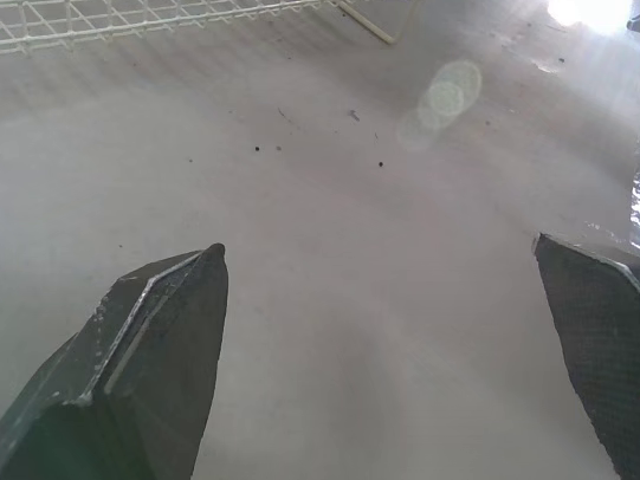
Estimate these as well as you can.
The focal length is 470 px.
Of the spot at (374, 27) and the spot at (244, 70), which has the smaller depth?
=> spot at (244, 70)
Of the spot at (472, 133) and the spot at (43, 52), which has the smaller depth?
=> spot at (43, 52)
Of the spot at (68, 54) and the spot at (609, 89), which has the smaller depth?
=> spot at (68, 54)
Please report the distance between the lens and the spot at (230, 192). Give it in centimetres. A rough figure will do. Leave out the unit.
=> 18
